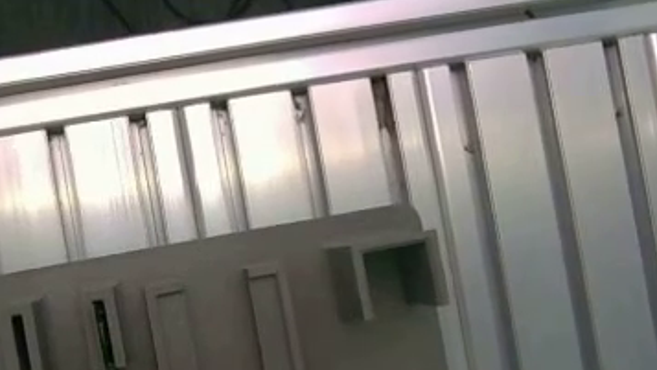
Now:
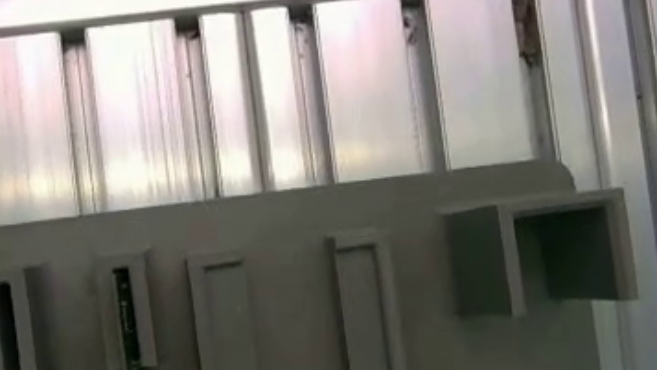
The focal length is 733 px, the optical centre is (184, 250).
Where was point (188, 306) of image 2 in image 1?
[147, 322]
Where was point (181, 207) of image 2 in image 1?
[139, 252]
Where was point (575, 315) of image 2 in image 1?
[422, 314]
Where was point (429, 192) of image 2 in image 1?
[314, 232]
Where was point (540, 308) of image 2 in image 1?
[397, 311]
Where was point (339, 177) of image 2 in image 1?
[251, 223]
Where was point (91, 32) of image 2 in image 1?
[68, 127]
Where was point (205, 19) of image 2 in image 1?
[150, 114]
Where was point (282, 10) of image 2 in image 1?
[205, 105]
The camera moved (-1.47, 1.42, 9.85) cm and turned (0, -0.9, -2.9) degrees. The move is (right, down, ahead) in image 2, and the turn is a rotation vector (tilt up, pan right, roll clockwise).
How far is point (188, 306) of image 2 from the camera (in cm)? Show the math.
In image 1: (147, 322)
Lens distortion: small
With the camera's turn undone = (147, 322) rotated by (0, 0.9, 2.9) degrees = (155, 320)
Disparity in x = 155 − 188 = -33 px
Pixels from centre = 155 − 184 = -29 px
Depth = (focal length × move right − pixels from centre × move ahead) ÷ disparity = (733 × (-1.47) − (-29) × 9.85) ÷ (-33) = (-1077.51 − (-285.65)) ÷ (-33) = -791.86 ÷ (-33) = 24.0 cm
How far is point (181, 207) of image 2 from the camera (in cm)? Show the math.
In image 1: (139, 252)
Lens distortion: small
With the camera's turn undone = (139, 252) rotated by (0, 0.9, 2.9) degrees = (150, 250)
Disparity in y = 250 − 207 = 43 px
Pixels from centre = 250 − 250 = 0 px
Depth = (focal length × move down − pixels from centre × move ahead) ÷ disparity = (733 × 1.42 − 0 × 9.85) ÷ 43 = (1040.86 − 0) ÷ 43 = 1040.86 ÷ 43 = 24.2 cm
